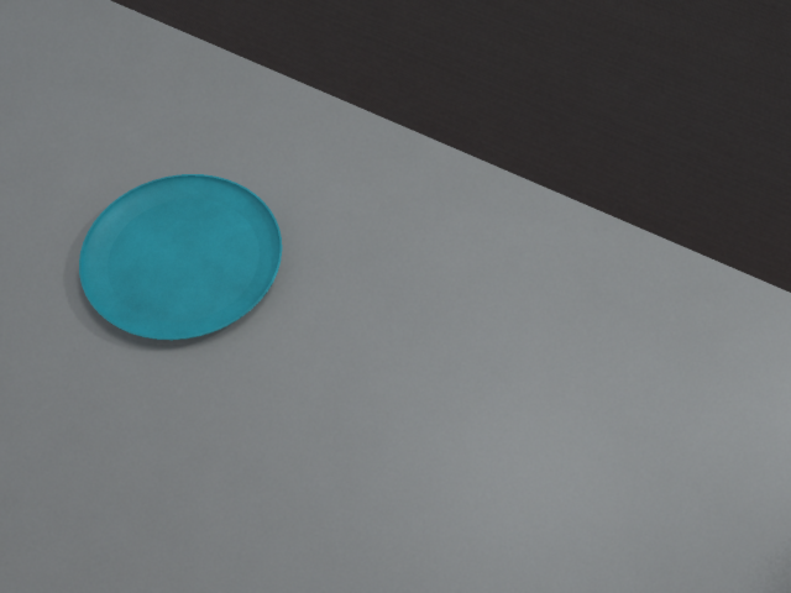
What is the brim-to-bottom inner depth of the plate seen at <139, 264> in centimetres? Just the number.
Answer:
0.8
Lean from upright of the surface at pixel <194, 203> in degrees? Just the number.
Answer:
89
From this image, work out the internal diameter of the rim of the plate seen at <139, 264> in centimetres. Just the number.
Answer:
13.7
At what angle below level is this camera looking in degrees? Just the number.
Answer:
59
